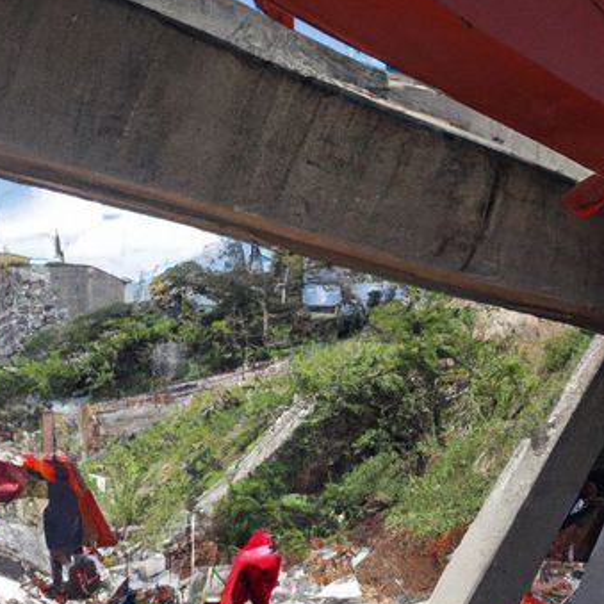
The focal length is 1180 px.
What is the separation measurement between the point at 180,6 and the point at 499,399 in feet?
38.5

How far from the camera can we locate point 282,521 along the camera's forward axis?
1890cm

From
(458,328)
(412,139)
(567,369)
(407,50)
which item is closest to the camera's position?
(407,50)

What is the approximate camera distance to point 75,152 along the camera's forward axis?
8016mm

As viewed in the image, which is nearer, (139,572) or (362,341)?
(139,572)

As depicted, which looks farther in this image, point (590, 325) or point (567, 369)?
point (567, 369)

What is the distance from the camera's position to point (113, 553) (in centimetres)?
1927

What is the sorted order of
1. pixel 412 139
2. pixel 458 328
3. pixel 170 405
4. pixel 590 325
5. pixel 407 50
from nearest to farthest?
pixel 407 50, pixel 412 139, pixel 590 325, pixel 458 328, pixel 170 405

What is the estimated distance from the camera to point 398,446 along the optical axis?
64.7 ft

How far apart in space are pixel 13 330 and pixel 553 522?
45.6 metres

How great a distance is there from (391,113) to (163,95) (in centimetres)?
228

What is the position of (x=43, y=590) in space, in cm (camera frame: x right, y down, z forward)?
(-313, 350, 1442)

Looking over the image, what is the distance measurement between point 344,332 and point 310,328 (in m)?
1.69

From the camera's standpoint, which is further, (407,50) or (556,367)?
(556,367)

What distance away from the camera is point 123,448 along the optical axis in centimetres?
2751

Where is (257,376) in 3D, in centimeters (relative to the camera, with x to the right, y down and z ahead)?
(-106, 179, 2821)

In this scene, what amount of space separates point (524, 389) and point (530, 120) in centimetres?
1134

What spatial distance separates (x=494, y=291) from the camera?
11358 millimetres

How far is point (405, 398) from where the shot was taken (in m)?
20.1

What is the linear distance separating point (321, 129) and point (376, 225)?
41.9 inches

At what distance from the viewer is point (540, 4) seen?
6.62 meters

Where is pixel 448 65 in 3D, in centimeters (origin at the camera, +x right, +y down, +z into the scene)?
(82, -133, 662)

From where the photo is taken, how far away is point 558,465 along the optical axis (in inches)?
527
